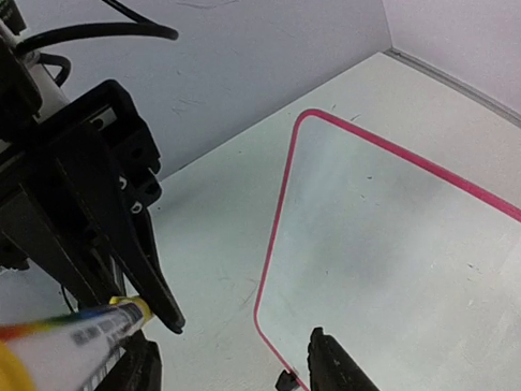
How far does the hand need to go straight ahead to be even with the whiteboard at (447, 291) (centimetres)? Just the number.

9.0

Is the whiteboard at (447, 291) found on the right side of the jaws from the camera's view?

yes

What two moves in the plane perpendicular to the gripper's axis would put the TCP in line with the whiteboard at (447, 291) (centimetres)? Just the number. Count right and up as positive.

[14.3, -7.9]

